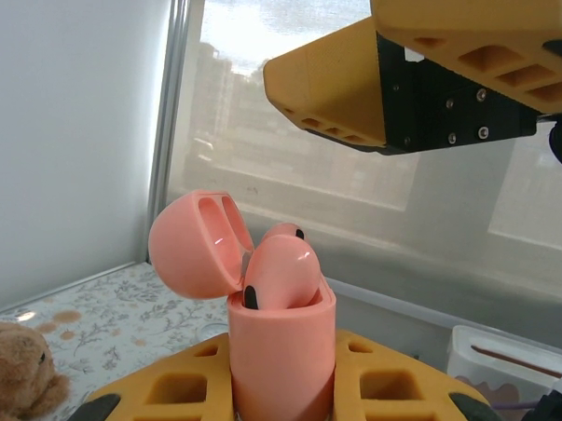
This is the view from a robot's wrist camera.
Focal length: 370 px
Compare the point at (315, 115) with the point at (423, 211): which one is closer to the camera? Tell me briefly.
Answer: The point at (315, 115), by the look of it.
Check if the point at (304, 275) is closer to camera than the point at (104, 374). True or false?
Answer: True.
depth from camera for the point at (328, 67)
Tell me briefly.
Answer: Close to 158mm.
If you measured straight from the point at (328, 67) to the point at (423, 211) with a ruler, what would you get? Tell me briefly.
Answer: Best guess: 639mm.
